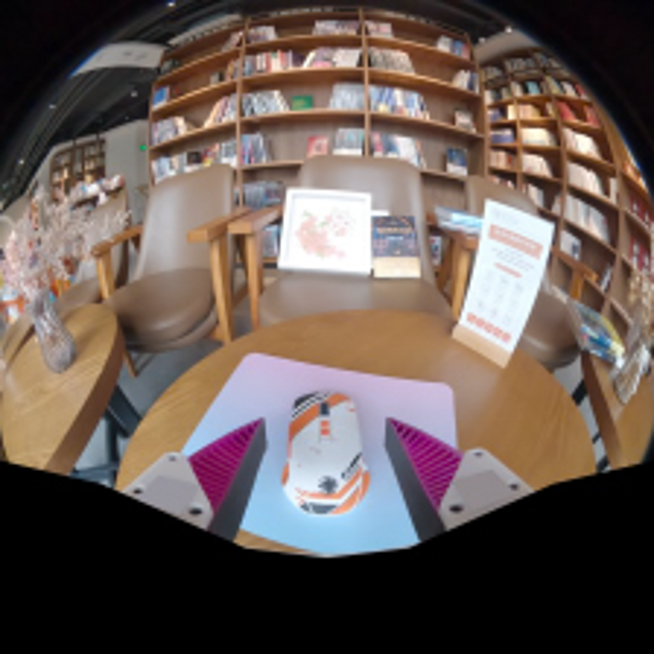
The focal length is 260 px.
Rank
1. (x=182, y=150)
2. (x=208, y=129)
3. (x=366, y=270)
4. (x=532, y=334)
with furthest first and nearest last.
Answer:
(x=182, y=150)
(x=208, y=129)
(x=366, y=270)
(x=532, y=334)

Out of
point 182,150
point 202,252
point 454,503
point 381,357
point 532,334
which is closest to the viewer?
point 454,503

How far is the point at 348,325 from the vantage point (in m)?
0.386

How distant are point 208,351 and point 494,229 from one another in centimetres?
116.2

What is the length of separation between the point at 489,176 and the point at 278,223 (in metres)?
3.003

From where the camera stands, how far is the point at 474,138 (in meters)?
1.245

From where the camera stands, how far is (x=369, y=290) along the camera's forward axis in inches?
27.38

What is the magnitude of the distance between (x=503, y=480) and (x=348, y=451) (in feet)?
0.431

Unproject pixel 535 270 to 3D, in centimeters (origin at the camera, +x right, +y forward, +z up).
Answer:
(26.3, 23.3, 7.0)

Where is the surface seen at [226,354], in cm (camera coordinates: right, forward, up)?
(-13.6, 32.5, -3.9)

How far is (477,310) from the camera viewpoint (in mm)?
329

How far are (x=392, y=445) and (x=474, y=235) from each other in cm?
60.8

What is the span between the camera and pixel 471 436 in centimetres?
22.2

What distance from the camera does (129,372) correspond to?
0.926 metres

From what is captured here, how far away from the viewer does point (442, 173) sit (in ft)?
4.595

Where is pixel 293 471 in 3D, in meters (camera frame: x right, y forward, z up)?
(-0.025, 0.165, -0.107)

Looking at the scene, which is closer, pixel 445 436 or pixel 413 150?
pixel 445 436

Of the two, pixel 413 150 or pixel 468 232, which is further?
pixel 413 150

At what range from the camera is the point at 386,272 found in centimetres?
77.1

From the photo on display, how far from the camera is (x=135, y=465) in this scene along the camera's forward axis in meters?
0.173

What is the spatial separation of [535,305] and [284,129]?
6.343ft

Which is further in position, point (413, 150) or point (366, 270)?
point (413, 150)

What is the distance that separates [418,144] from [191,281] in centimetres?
158.2
